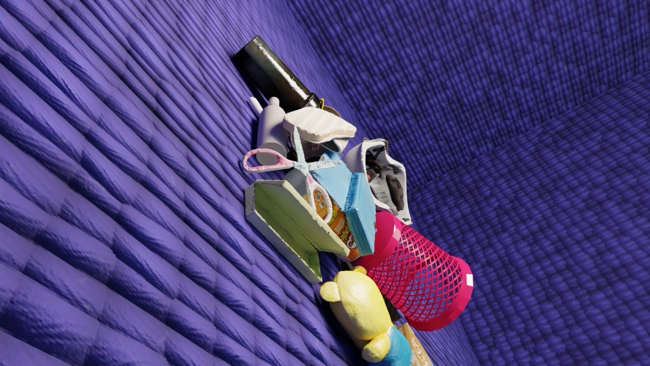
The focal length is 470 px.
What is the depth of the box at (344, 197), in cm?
87.1
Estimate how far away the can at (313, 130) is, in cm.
106.9
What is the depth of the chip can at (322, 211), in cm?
86.6
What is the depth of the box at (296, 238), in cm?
69.9
